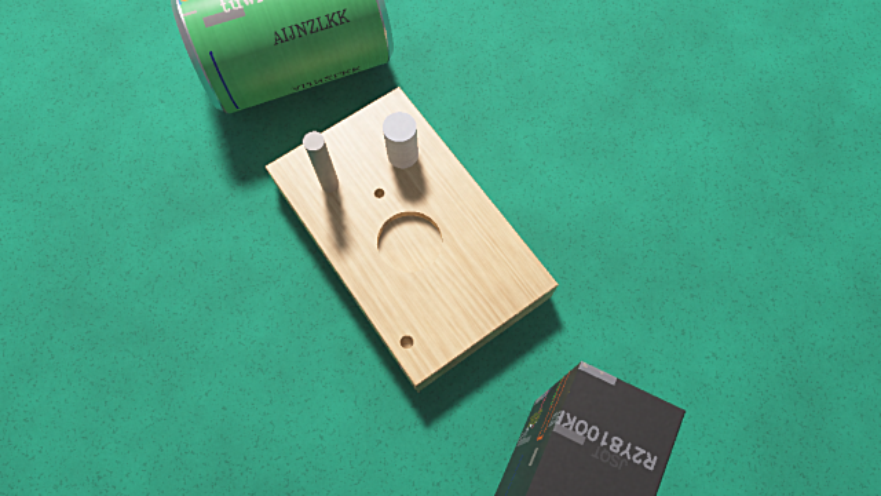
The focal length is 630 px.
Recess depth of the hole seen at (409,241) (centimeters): 0.6
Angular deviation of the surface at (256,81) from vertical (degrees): 9
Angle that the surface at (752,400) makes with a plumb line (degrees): 90
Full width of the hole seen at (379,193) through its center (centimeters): 0.6
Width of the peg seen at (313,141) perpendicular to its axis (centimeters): 1.0
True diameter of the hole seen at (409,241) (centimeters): 3.6
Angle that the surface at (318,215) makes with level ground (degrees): 0
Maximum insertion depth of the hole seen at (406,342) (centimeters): 0.6
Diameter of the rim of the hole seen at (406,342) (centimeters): 0.7
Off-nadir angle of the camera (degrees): 20
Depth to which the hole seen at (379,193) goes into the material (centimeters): 0.7
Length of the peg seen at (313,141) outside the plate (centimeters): 4.8
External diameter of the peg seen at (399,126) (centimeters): 1.8
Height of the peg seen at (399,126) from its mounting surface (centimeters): 3.0
